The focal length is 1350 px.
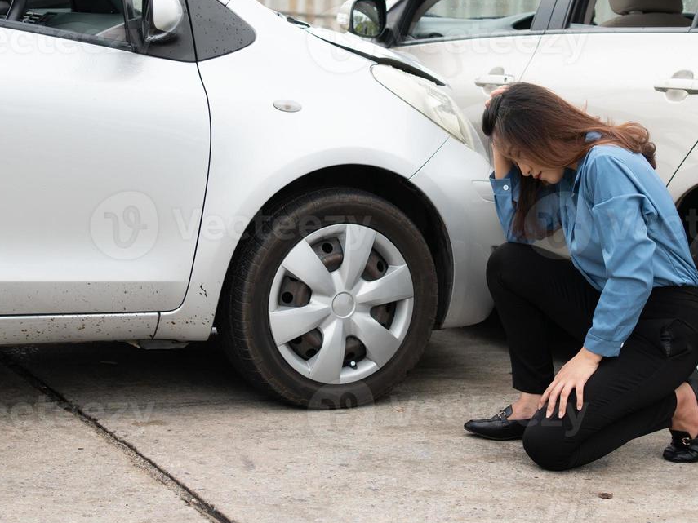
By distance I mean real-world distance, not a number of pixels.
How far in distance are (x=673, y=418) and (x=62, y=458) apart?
1.68m

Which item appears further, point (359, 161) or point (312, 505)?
point (359, 161)

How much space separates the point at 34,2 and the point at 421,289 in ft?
4.96

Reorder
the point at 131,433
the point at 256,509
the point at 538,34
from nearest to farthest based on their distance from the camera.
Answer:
the point at 256,509
the point at 131,433
the point at 538,34

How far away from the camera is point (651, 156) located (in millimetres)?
3757

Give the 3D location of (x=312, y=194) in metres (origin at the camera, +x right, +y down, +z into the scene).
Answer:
(-0.11, -0.20, 4.05)

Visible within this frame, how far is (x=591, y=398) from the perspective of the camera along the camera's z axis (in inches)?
143

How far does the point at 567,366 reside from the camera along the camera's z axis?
3.62 m

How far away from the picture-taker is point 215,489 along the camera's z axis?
3.41 metres

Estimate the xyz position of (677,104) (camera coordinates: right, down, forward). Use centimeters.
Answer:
(101, -48, 410)

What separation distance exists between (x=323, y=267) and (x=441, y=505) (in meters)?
0.94

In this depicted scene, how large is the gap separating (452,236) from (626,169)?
81 centimetres

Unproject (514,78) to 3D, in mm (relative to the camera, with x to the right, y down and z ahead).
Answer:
(595, -657, 4832)

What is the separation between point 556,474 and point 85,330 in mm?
1389

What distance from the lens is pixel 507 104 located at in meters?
3.73

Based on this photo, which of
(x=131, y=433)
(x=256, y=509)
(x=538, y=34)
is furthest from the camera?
(x=538, y=34)

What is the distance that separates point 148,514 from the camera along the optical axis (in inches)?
127

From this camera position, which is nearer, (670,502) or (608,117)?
(670,502)

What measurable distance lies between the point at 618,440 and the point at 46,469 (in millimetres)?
1529

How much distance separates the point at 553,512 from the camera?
3.35 m

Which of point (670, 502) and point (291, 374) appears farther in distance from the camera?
point (291, 374)

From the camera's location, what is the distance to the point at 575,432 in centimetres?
361

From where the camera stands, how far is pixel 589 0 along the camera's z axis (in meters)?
4.81
